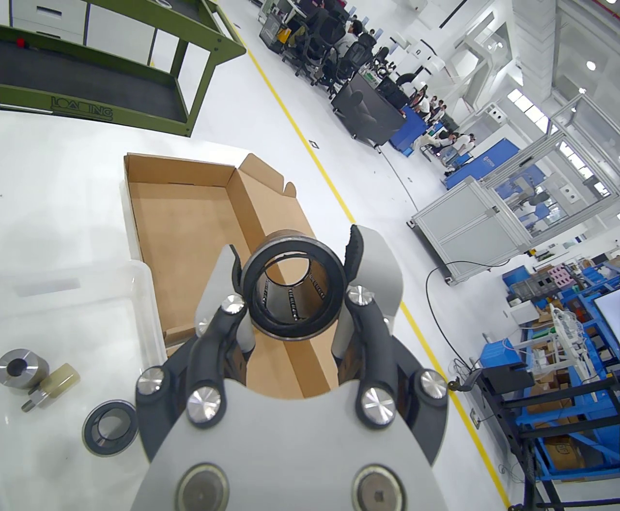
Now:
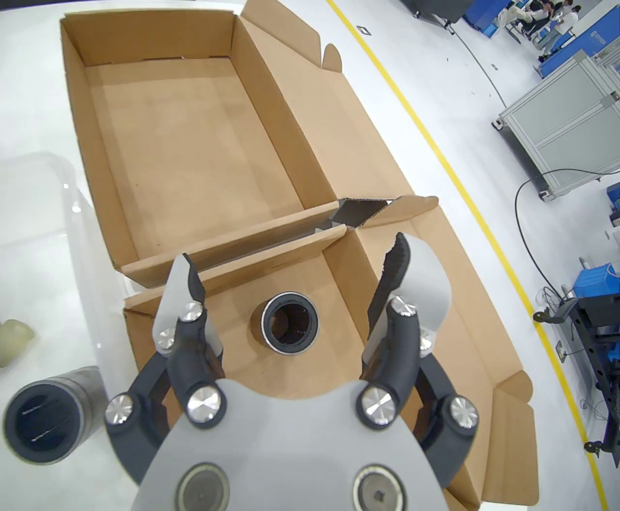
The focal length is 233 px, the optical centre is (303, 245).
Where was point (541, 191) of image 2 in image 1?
[446, 277]
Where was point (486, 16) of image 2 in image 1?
[405, 141]
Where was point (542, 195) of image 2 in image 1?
[447, 281]
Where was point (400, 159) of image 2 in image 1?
[337, 246]
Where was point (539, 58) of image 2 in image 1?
[445, 173]
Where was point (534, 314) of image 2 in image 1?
[448, 383]
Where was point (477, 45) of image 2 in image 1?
[397, 162]
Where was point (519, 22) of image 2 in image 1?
[430, 146]
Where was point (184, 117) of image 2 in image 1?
[193, 227]
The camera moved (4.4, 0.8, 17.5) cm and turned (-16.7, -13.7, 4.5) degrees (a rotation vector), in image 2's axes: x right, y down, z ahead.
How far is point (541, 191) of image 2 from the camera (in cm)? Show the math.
In image 1: (446, 277)
Lens distortion: too large to triangulate
Estimated depth ≈ 202.9 cm
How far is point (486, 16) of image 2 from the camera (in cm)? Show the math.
In image 1: (405, 141)
Lens distortion: too large to triangulate
Estimated depth ≈ 322.5 cm
